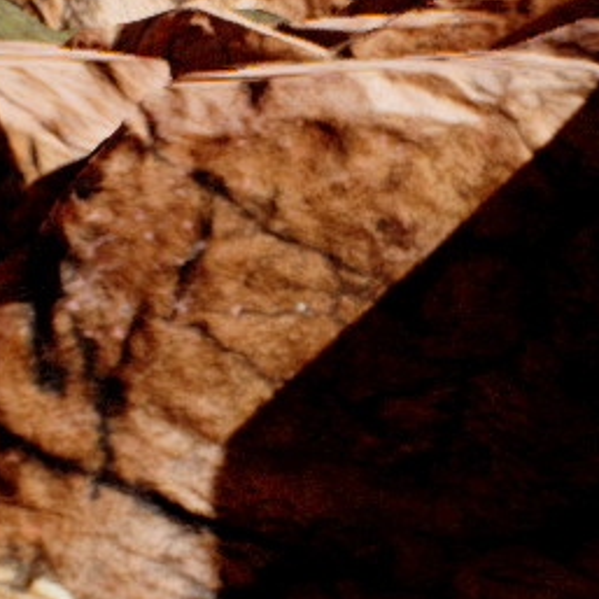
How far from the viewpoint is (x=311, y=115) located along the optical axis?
7.70m

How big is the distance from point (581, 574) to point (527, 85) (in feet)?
18.2

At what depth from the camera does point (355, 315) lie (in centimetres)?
738

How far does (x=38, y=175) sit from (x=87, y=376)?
3.81 meters

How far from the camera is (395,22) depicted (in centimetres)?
1436

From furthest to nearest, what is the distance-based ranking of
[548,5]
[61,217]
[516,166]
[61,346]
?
1. [548,5]
2. [516,166]
3. [61,217]
4. [61,346]

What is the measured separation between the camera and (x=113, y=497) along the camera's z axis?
635cm

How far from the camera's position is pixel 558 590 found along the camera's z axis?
5292 millimetres

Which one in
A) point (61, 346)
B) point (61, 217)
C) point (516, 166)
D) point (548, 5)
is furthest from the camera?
point (548, 5)

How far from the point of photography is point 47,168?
9.69 m

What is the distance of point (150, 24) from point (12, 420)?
11430 mm

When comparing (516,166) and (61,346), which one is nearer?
(61,346)

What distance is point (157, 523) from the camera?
6.24m

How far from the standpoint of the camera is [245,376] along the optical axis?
691 cm

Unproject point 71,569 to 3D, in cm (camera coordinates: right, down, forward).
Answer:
(-179, 215, 589)

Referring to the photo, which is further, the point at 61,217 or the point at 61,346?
the point at 61,217

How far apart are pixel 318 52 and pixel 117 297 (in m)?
8.73

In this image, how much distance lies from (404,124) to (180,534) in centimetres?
463

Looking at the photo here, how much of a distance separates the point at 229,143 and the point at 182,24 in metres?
8.38

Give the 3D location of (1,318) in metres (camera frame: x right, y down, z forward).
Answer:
(-2.59, 0.18, 6.70)

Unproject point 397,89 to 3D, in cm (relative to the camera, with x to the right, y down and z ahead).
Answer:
(107, -221, 804)

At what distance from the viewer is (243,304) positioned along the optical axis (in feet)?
23.0
